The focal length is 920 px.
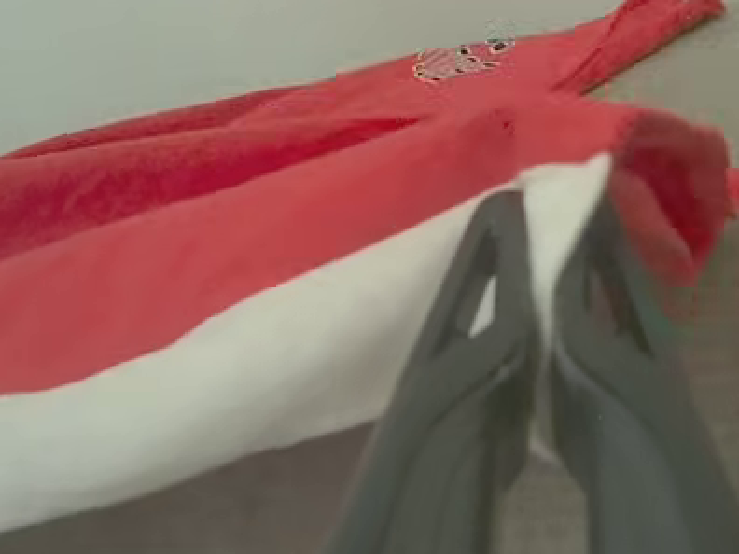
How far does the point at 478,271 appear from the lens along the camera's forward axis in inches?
3.83

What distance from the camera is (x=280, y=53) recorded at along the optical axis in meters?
0.56

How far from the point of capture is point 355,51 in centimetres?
54.1

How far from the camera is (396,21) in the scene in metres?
0.52

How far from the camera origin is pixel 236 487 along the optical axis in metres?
0.24

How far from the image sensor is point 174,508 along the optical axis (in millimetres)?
247
